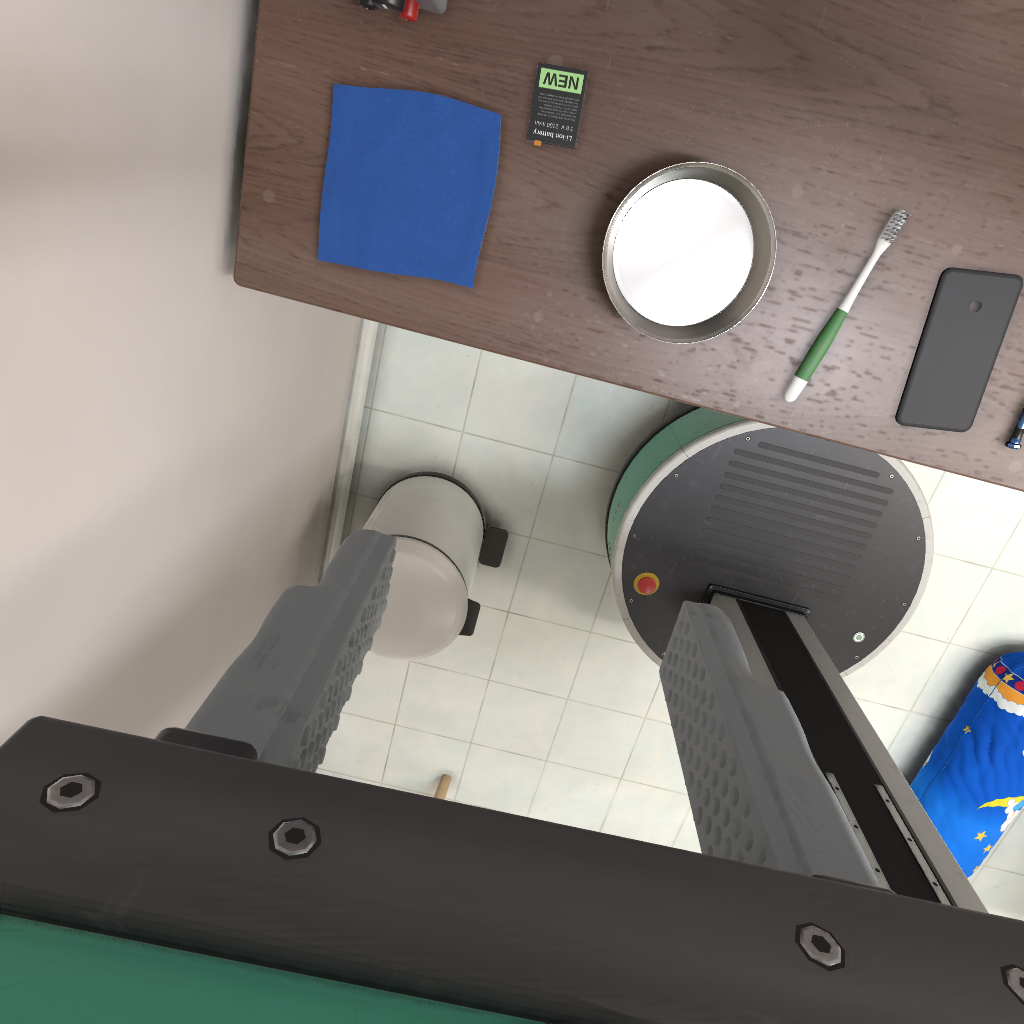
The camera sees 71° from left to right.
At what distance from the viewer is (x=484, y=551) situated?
1587 mm

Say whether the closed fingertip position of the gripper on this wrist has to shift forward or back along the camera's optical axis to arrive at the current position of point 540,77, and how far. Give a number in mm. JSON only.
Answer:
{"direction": "forward", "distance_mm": 451}

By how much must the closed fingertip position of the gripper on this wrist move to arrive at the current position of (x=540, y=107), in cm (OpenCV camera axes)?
(2.0, -37.2, 46.0)

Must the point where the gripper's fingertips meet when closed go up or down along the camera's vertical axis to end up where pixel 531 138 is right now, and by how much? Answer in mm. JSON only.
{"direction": "up", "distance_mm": 350}

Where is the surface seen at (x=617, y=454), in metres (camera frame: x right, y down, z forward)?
(0.225, -0.123, 1.531)

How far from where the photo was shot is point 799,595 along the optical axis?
4.373ft

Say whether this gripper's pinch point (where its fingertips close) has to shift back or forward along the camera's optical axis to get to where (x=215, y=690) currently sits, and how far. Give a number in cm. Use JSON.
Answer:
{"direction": "back", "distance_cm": 6.3}

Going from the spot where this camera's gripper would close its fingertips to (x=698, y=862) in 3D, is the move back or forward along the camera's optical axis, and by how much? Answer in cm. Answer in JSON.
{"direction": "back", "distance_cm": 8.9}

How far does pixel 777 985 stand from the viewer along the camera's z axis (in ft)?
0.208

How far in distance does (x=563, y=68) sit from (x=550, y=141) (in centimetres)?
5.6

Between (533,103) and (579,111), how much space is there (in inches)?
1.59

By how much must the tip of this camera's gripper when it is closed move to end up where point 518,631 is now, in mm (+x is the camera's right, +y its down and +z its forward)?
(11, 263, 1547)

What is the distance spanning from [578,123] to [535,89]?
4.6cm

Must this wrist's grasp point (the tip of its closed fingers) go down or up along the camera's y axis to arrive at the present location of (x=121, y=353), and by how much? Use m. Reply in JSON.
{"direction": "up", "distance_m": 0.148}

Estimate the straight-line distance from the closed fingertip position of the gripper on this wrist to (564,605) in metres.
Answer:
1.531

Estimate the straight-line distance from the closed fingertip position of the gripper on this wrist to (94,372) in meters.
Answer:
0.514

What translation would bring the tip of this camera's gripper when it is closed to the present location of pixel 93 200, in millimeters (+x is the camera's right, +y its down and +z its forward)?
(-291, -235, 329)

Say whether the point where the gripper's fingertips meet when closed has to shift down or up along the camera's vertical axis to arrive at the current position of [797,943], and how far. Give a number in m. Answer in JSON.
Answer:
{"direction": "down", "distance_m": 0.019}

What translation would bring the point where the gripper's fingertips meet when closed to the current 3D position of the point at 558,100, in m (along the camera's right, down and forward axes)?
(0.036, -0.377, 0.457)

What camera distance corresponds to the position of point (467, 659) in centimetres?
174.9
